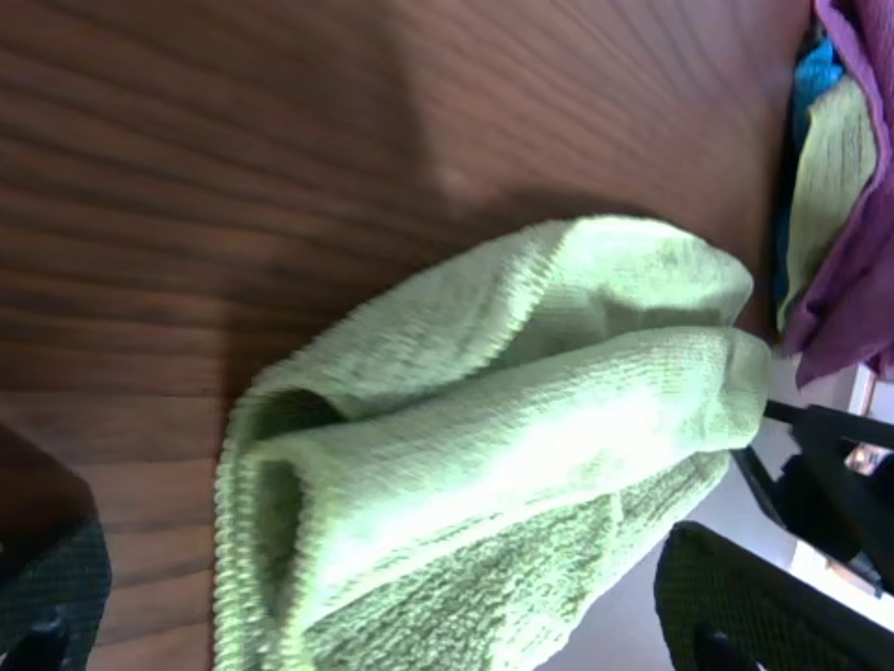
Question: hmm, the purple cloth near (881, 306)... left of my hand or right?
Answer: right

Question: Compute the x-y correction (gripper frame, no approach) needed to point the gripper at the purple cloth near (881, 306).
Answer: 12 in right and 3 in down

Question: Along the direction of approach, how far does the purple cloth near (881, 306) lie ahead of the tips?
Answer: around 10 in

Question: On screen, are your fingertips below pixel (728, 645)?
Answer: no

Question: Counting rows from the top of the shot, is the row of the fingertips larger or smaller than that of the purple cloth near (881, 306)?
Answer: larger

